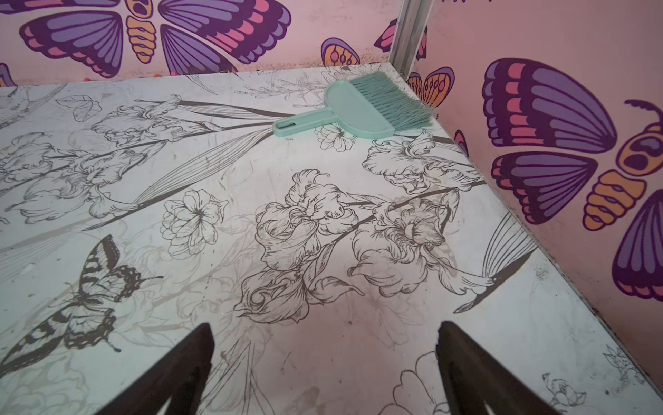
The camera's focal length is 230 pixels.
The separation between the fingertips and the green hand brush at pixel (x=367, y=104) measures 28.2 centimeters.
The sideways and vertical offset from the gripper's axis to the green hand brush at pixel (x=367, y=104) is 5.3 centimeters right and 5.8 centimeters up.
